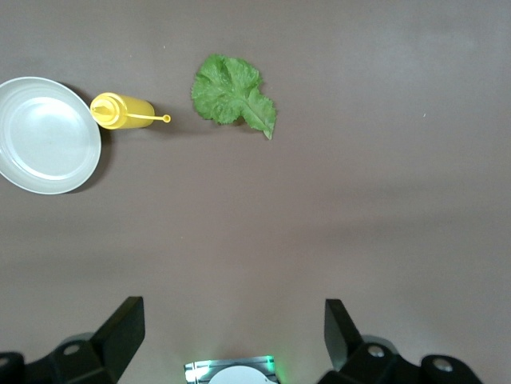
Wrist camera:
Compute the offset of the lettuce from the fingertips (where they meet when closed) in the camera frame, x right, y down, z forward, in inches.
(-1.7, -9.1, 14.5)
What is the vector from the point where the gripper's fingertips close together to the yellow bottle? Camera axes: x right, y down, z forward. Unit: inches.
(-6.9, -6.5, 9.3)
